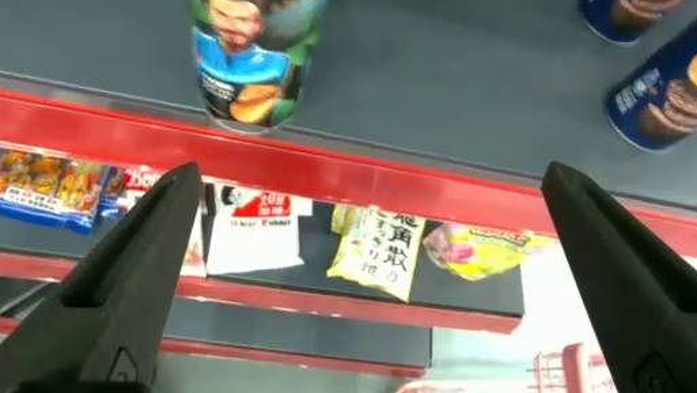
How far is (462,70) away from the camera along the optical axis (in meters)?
0.35

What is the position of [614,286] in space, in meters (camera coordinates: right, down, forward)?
(0.056, 0.019, 0.095)

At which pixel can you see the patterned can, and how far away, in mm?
[258,30], 199 mm

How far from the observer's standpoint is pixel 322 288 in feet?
2.22

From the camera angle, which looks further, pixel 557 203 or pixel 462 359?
pixel 462 359

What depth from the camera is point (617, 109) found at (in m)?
0.36

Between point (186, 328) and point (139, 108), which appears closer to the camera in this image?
point (139, 108)

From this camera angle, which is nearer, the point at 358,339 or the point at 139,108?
the point at 139,108

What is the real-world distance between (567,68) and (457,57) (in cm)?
10.5

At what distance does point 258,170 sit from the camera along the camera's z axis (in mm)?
294

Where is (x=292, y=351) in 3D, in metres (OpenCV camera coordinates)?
(-0.128, 0.353, 1.009)

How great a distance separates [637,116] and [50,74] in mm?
415

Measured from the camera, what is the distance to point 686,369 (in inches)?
2.95

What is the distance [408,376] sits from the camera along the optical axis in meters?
1.07

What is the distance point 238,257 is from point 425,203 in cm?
40.6

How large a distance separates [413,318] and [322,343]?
14.50 inches

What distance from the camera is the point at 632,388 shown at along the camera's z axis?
8.9 centimetres

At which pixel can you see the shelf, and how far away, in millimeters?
(447, 42), 363 millimeters

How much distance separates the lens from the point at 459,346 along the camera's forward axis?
3.798ft
